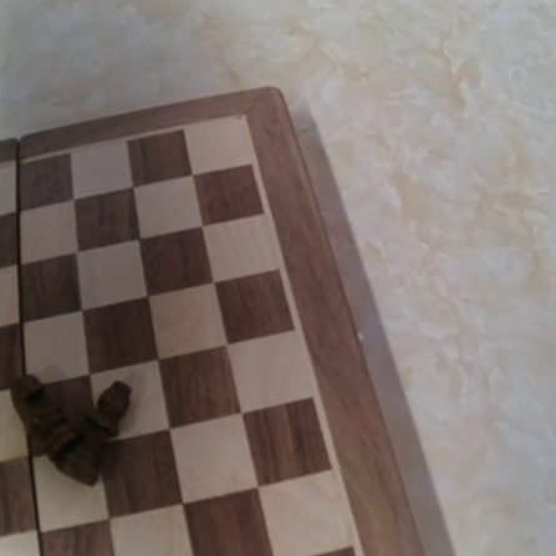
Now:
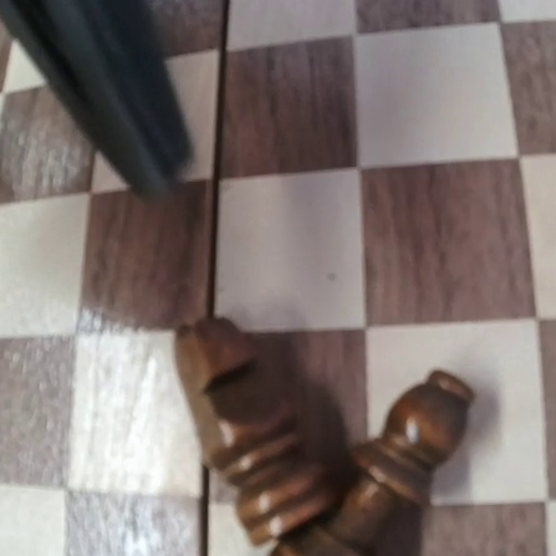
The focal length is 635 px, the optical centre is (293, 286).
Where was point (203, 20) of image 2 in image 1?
[8, 250]
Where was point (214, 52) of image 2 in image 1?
[15, 266]
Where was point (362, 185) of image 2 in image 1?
[83, 317]
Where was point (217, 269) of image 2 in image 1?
[25, 360]
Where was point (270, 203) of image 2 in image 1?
[45, 330]
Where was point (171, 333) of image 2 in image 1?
[6, 391]
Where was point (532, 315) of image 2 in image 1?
[156, 358]
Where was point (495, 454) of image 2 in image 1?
[146, 414]
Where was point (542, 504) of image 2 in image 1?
[168, 430]
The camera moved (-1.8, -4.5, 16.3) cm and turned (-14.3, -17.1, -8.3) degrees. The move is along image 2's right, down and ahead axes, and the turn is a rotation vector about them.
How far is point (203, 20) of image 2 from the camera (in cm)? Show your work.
Same point in image 1: (8, 250)
Lens distortion: too large to triangulate
Depth by eye ≈ 13.6 cm
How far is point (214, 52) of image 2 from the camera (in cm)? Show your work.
Same point in image 1: (15, 266)
Lens distortion: too large to triangulate
Depth by eye ≈ 13.3 cm
